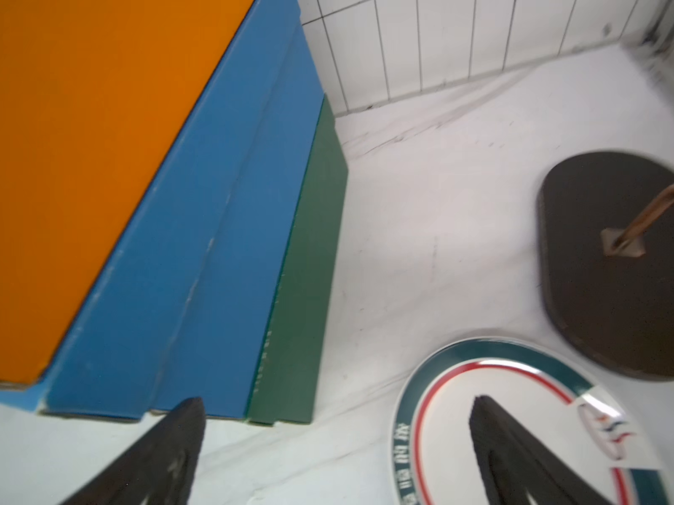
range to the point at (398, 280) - 13.1 inches.
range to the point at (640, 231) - 9.4 inches.
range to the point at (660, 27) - 15.3 inches.
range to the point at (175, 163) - 5.8 inches.
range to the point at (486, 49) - 17.6 inches.
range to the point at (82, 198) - 4.3 inches.
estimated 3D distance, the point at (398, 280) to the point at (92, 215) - 11.1 inches.
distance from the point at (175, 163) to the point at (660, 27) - 25.0 inches.
